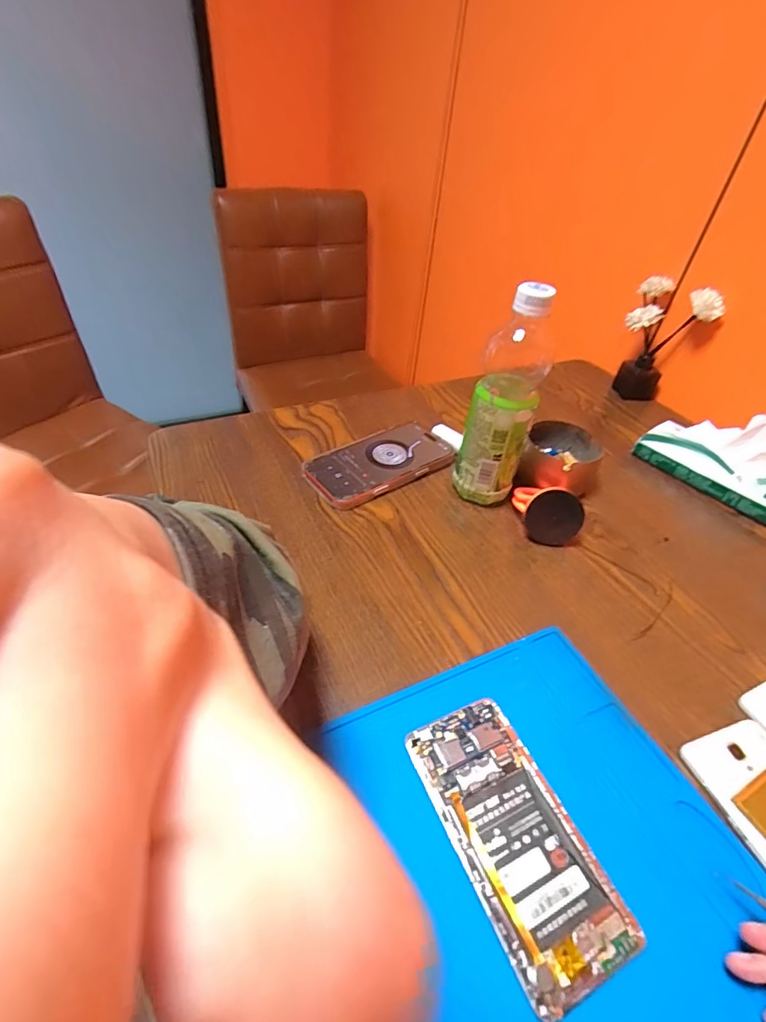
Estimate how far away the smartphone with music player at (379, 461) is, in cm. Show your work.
Endpoints: (314, 488), (443, 440)
Actual size ≈ 15.4 cm
Size in the image = √((443 - 314)² + (488 - 440)²) = 138 px
Focal length ≈ 470 px
Distance = focal length · actual size / size in the image = 470 · 15.4 / 138 = 52.4 cm
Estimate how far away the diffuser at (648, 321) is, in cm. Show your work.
Endpoints: (712, 288), (620, 398)
Actual size ≈ 20.6 cm
Size in the image = √((712 - 620)² + (398 - 288)²) = 143 px
Distance = focal length · actual size / size in the image = 470 · 20.6 / 143 = 67.7 cm
